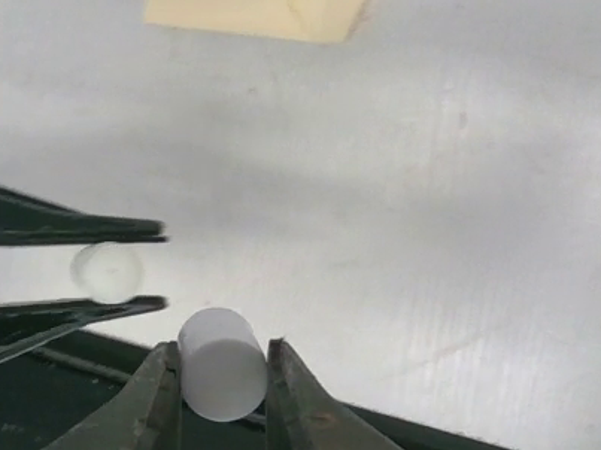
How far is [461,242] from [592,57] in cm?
10.3

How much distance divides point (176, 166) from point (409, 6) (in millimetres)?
160

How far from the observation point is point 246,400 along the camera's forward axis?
135 mm

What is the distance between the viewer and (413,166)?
0.349 m

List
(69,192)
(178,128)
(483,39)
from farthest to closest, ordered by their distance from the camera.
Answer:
(69,192)
(178,128)
(483,39)

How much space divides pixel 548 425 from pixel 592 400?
26mm

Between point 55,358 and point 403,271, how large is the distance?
10.52 inches

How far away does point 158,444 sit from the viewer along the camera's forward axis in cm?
9.0

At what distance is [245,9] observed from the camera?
36.6 centimetres

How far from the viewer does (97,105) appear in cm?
41.0

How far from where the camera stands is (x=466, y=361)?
0.355 metres

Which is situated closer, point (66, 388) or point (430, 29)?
point (430, 29)

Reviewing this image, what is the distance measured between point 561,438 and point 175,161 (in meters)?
0.267

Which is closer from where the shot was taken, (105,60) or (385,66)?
(385,66)

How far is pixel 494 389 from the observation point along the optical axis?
1.153 feet

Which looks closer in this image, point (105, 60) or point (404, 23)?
point (404, 23)

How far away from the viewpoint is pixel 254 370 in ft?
0.436

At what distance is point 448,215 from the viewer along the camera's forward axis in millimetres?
347

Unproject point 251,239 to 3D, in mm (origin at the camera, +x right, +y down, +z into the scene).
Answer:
(-30, 9, 387)

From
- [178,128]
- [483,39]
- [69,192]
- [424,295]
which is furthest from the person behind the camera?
[69,192]

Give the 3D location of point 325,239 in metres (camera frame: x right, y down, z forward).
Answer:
(0.013, 0.009, 0.372)

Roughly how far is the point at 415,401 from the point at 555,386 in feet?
0.240

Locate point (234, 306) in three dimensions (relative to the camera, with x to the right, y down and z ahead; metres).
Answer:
(-0.042, 0.051, 0.398)
